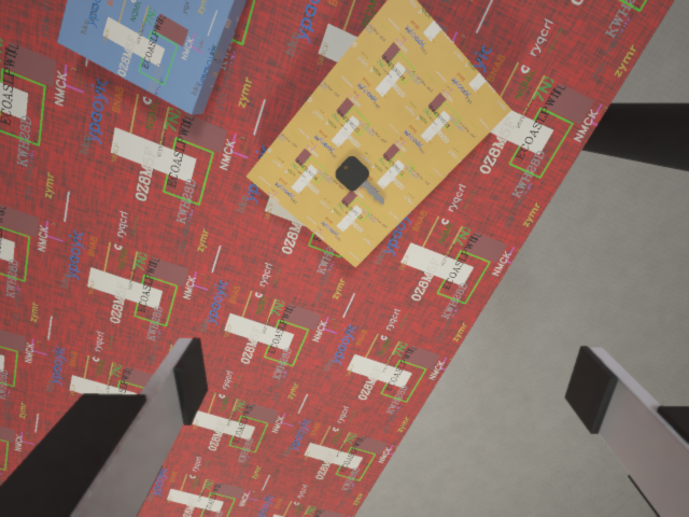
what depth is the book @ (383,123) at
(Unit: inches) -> 13.7 in
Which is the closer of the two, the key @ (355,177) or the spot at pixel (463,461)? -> The key @ (355,177)
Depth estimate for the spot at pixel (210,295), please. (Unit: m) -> 0.451 m
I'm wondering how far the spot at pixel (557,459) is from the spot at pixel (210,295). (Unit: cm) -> 200.4 cm
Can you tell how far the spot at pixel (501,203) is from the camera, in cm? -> 41.4 cm
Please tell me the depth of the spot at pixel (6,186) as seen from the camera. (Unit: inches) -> 15.7 in
